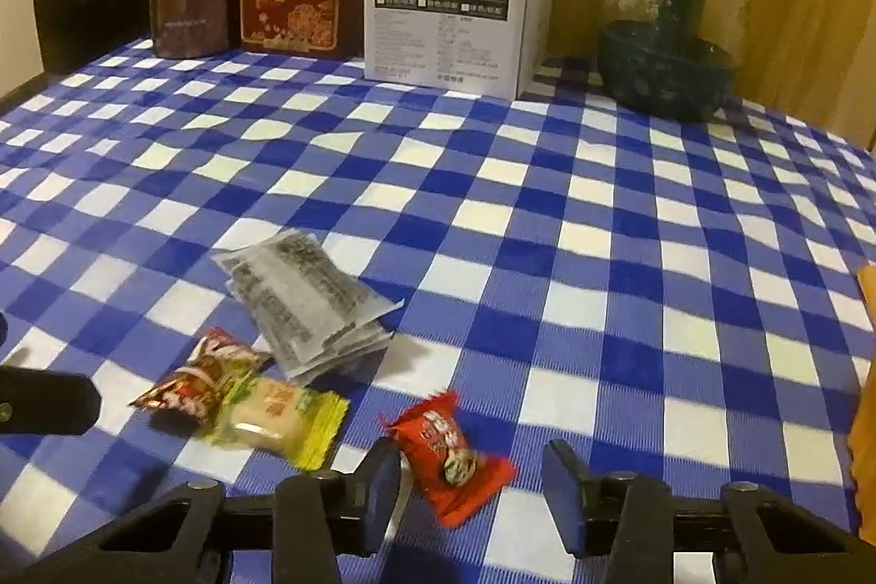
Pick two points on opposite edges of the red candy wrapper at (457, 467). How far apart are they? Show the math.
True span ≈ 3.9 cm
Endpoints: (413, 405), (483, 505)
Apparent span = √((483 - 413)² + (505 - 405)²) = 122 px
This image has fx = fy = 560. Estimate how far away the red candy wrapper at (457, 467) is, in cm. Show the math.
Depth = focal length · true span / apparent span = 560 · 3.9 / 122 = 17.9 cm
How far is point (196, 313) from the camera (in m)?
0.22
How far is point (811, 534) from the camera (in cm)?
7.0
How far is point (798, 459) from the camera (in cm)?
19.2
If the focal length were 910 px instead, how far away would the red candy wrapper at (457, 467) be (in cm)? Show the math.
Depth = focal length · true span / apparent span = 910 · 3.9 / 122 = 29.1 cm
